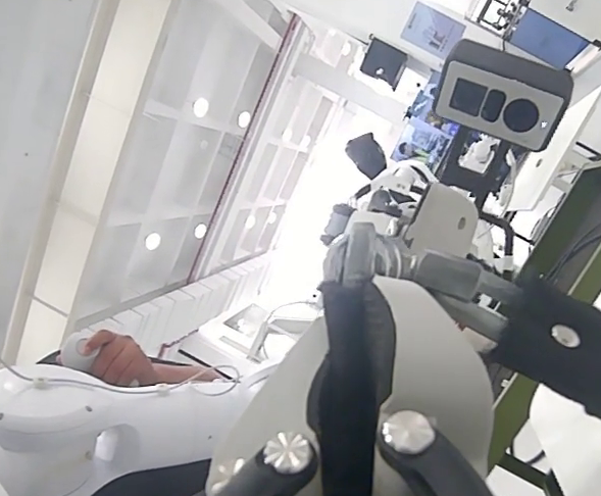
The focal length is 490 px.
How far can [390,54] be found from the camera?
5780 millimetres

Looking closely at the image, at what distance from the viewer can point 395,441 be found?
8.0 centimetres

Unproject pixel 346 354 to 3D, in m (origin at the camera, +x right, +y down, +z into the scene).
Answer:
(0.011, 0.025, 0.111)

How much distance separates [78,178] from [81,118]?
57.8 cm

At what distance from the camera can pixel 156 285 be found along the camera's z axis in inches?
266.74

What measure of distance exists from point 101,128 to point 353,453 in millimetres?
5673

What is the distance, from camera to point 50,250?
213.05 inches

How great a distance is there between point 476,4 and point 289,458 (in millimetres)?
7038

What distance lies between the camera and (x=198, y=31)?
5.833m

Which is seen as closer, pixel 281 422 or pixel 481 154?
pixel 281 422

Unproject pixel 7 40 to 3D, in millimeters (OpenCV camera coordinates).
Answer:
(-2433, -1715, 4480)

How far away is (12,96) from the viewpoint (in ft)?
15.363

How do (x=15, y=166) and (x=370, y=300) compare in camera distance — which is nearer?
(x=370, y=300)

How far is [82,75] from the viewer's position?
16.772 feet

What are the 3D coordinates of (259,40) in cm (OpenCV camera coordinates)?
(-49.5, -257.8, 663.4)

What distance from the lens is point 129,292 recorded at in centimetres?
641.7

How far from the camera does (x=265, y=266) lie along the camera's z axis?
22.324ft

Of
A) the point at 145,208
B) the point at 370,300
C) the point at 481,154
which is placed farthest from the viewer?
the point at 145,208

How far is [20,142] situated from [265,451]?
18.238 ft

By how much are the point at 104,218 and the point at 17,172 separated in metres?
0.871

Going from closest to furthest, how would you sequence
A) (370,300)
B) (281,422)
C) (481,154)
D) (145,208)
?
(281,422)
(370,300)
(481,154)
(145,208)

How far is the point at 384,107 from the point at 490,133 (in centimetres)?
646.2
